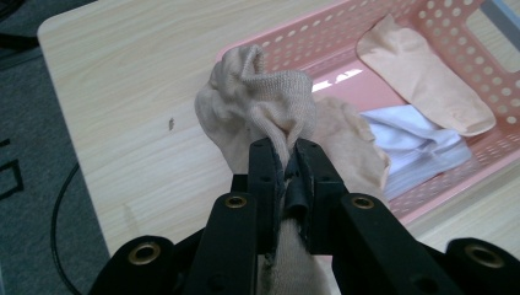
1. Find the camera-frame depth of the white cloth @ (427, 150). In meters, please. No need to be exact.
0.28 meters.
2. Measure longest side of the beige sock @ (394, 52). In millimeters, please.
177 millimeters.
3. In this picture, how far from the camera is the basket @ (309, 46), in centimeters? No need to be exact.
31 centimeters.
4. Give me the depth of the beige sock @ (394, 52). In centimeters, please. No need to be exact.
34 centimeters.
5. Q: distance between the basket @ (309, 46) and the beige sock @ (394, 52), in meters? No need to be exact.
0.12 meters.
